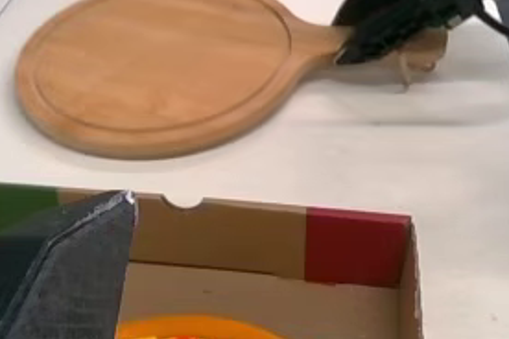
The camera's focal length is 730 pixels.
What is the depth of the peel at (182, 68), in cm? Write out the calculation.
Real size ≈ 20.8 cm
Endpoints: (15, 68), (329, 68)
Size in pixels = 329 − 15 = 314 px
Depth = focal length × real size / size in pixels = 730 × 20.8 / 314 = 48.4 cm
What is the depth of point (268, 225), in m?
0.336
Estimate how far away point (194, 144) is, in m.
0.428
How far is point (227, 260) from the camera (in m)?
0.352
